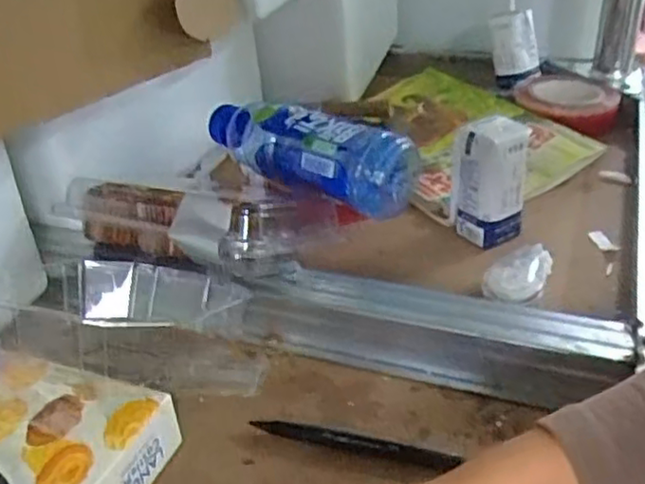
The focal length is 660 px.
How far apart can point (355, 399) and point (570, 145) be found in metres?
0.402

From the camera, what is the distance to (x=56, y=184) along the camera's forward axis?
569 millimetres

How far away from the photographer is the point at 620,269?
20.51 inches

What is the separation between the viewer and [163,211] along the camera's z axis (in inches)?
19.08

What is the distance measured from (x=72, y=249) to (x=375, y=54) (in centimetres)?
52.3

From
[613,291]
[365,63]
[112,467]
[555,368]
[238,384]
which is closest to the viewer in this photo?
[112,467]

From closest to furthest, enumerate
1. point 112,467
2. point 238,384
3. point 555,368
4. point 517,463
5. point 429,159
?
point 517,463 → point 112,467 → point 555,368 → point 238,384 → point 429,159

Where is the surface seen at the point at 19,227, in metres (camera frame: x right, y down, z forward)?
(-0.230, -0.011, 0.507)

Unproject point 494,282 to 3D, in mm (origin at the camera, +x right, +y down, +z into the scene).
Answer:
(131, 31, 495)

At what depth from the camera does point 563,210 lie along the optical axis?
24.48 inches

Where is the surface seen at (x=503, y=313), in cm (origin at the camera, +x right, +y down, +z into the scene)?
(12.0, 4.8, 43.4)

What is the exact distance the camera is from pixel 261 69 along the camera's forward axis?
76.7 centimetres

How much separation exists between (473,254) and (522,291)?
0.074 metres

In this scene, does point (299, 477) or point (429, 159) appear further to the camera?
point (429, 159)

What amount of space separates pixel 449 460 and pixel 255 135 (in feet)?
1.007

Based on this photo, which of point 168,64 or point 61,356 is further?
point 168,64

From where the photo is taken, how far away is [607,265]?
531 millimetres

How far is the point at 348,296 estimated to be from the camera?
0.464m

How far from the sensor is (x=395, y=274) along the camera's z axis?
551mm

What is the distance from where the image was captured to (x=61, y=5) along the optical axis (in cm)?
43.2

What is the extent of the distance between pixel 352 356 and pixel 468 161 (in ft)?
0.611

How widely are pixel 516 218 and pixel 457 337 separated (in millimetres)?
169
